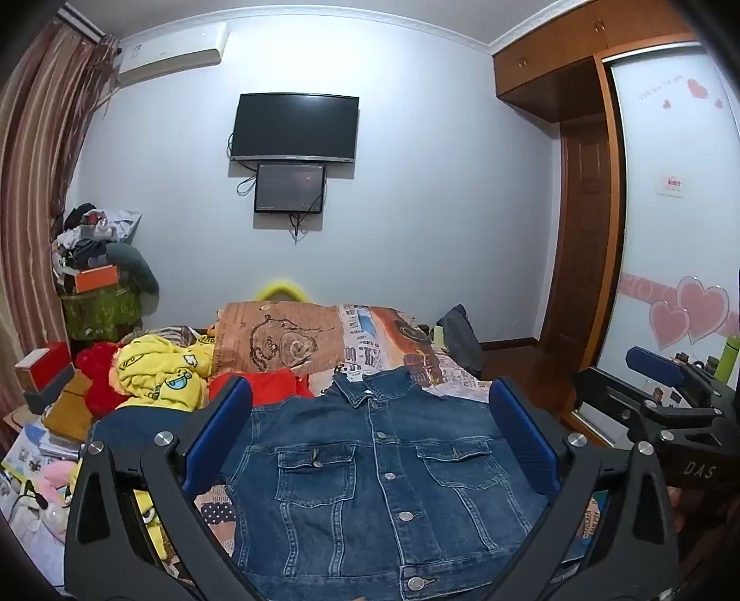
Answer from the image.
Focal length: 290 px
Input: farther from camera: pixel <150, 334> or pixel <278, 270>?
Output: pixel <278, 270>
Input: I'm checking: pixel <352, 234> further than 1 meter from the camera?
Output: yep
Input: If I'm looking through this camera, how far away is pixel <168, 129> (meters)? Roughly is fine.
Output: 1.2
